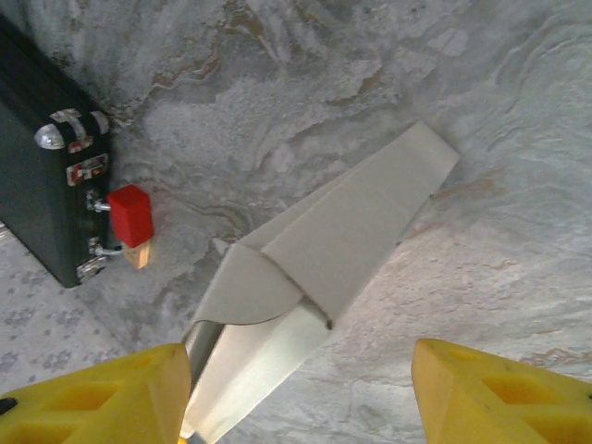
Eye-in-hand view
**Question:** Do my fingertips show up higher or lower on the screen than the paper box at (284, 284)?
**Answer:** lower

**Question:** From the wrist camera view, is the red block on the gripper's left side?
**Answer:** yes

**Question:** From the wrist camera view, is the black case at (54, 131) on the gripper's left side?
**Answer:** yes

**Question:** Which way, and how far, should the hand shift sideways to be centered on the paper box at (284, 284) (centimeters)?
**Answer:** left: 0.4

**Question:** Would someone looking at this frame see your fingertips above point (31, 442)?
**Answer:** yes

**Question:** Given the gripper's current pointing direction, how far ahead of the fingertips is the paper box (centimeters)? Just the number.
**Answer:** 1.2

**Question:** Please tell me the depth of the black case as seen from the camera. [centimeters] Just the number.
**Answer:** 30.5

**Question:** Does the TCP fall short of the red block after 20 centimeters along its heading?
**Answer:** yes

